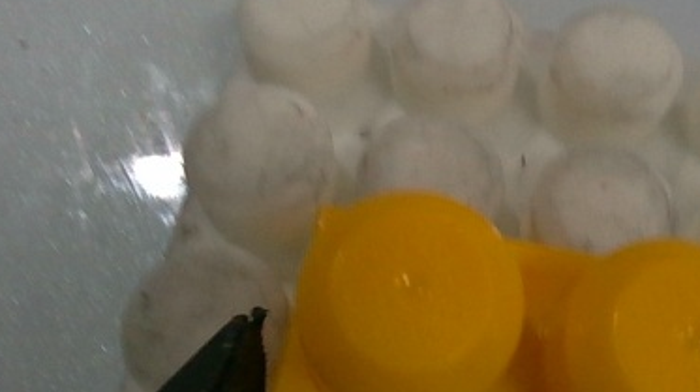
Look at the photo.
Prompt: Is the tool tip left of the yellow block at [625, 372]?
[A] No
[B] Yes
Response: B

